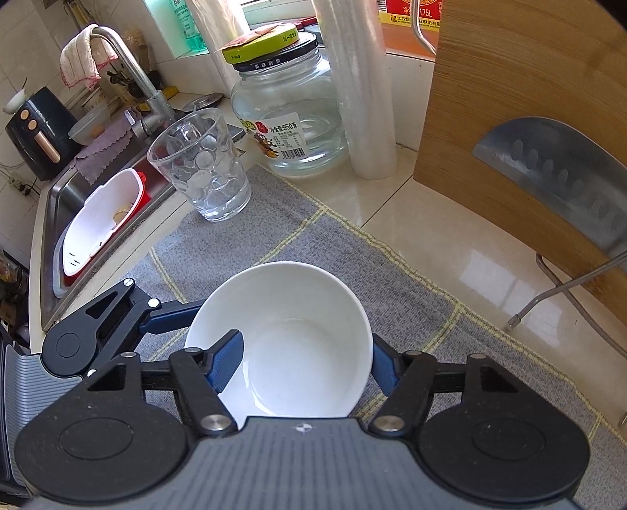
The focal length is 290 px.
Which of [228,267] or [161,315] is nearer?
[161,315]

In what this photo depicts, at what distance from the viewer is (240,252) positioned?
0.859ft

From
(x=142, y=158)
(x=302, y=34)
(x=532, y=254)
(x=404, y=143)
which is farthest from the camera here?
(x=142, y=158)

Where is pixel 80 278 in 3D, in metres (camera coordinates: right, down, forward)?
(-0.315, 0.028, 0.305)

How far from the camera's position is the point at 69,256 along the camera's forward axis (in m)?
0.39

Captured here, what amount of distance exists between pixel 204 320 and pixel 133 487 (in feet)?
0.42

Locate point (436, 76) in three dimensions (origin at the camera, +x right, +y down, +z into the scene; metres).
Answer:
(0.074, -0.106, 0.140)

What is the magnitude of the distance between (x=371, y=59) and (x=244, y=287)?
18.6 centimetres

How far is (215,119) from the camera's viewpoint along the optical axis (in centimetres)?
24.6

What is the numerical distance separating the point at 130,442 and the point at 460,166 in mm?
194

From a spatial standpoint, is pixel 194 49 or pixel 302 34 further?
pixel 194 49

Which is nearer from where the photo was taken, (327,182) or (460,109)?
(460,109)

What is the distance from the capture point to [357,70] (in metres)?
0.19

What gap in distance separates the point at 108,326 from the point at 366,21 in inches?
10.51

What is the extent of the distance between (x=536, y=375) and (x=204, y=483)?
0.21m

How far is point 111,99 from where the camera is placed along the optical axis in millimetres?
797

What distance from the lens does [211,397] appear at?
0.06m

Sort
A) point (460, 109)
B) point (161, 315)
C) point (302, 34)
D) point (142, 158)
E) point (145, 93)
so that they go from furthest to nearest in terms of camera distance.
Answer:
point (142, 158) → point (145, 93) → point (302, 34) → point (161, 315) → point (460, 109)

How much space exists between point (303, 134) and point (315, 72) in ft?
0.20

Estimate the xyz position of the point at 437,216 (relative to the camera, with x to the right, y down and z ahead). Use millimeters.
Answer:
(106, -33, 236)

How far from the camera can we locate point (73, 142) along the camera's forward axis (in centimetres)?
65.7

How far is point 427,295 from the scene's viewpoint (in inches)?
7.70

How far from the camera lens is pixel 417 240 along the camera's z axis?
0.23 m
